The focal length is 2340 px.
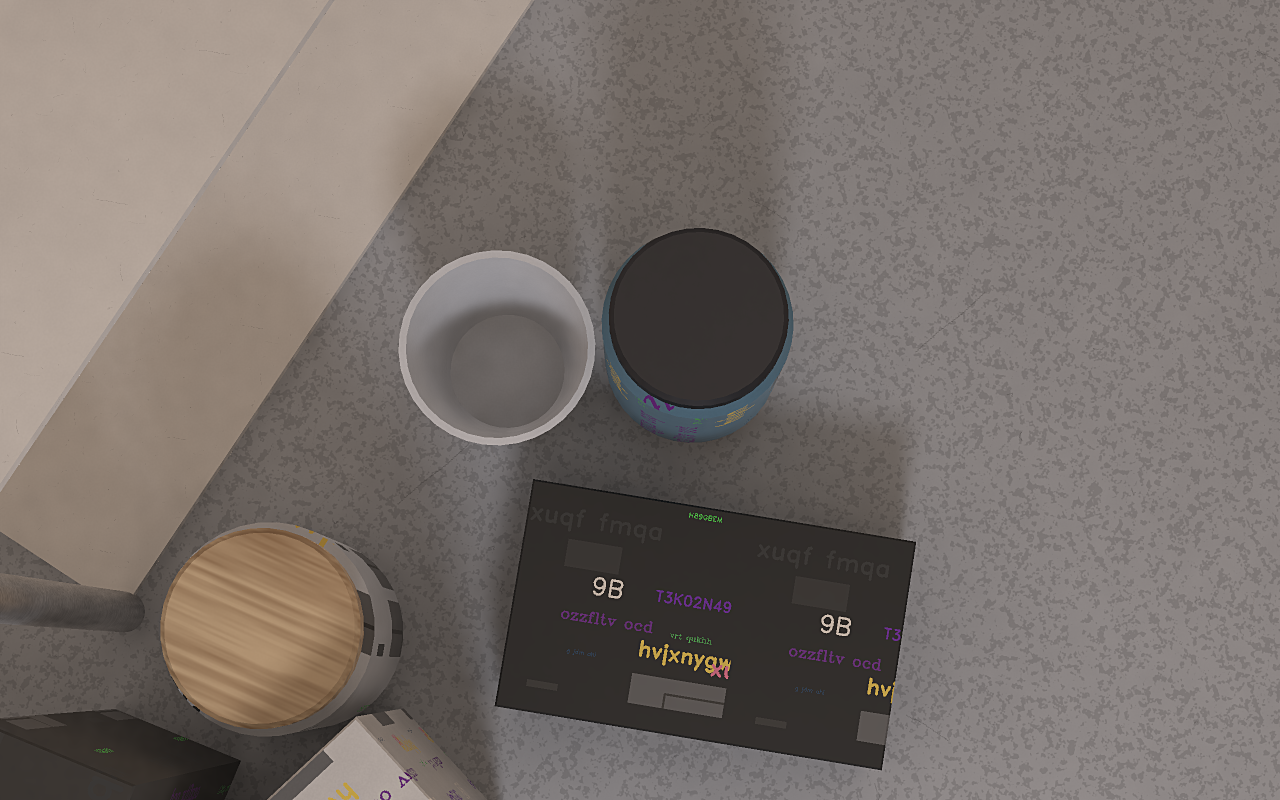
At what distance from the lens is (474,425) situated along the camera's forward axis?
1002 millimetres

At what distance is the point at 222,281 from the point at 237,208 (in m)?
0.033

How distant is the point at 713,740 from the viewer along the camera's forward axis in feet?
3.168

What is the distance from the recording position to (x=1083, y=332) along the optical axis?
104.2cm

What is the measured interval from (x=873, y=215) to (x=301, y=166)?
0.256m

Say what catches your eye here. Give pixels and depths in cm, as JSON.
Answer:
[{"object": "jar", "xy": [280, 630], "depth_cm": 89.0}]

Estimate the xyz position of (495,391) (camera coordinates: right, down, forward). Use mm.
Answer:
(-64, -4, 1035)

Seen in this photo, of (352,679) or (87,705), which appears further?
(87,705)

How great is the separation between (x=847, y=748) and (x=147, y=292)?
366mm

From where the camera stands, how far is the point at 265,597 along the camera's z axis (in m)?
0.891

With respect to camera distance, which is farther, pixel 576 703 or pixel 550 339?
pixel 550 339

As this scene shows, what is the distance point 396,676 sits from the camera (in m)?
1.025

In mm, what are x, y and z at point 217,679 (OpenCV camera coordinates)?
(-160, 106, 888)

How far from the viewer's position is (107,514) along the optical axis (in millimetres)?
1027

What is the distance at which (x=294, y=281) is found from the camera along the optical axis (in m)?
1.038

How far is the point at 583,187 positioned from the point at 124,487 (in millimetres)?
242

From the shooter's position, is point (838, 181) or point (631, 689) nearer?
point (631, 689)

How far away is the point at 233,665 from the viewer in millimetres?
888
